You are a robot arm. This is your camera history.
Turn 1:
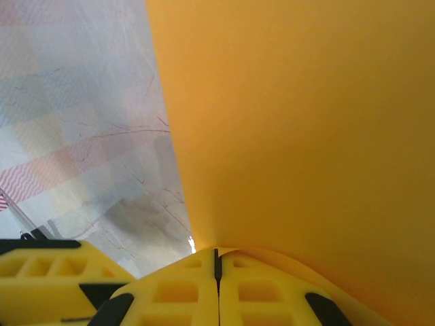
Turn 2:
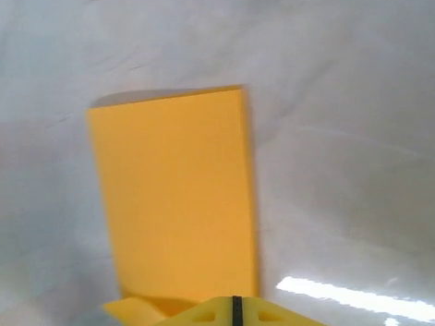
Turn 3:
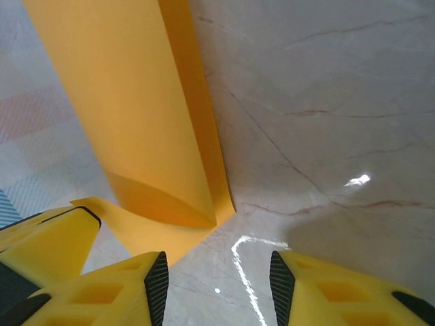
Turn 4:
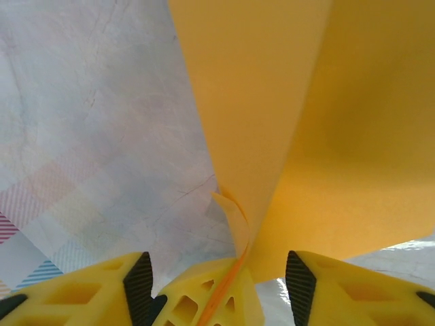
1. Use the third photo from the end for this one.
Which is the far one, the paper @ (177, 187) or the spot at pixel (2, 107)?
the spot at pixel (2, 107)
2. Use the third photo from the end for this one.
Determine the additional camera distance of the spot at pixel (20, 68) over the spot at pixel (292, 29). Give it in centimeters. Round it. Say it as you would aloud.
twelve centimetres
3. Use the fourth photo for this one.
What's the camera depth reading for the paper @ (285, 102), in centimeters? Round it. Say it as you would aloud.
ten centimetres
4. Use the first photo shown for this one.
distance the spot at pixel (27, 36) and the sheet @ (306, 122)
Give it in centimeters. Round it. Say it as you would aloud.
fourteen centimetres
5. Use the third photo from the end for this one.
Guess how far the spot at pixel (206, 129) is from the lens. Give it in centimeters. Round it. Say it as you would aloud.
fourteen centimetres
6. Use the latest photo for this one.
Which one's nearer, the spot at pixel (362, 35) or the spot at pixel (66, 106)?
the spot at pixel (362, 35)
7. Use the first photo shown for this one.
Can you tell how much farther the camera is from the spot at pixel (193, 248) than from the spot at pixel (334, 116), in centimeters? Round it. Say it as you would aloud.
six centimetres
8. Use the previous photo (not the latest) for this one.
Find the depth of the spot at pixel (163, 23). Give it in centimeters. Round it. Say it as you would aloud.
seven centimetres
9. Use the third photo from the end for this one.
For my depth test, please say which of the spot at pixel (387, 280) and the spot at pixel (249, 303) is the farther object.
the spot at pixel (387, 280)
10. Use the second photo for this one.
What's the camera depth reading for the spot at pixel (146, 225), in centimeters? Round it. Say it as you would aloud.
eighteen centimetres
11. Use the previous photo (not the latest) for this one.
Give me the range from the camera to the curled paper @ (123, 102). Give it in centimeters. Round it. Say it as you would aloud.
ten centimetres
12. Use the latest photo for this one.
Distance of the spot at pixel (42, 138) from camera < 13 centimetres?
no
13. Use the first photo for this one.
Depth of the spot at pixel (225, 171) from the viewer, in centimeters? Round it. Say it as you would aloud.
eight centimetres
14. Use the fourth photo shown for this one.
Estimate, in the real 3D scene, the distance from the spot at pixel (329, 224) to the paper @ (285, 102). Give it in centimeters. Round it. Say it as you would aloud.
six centimetres
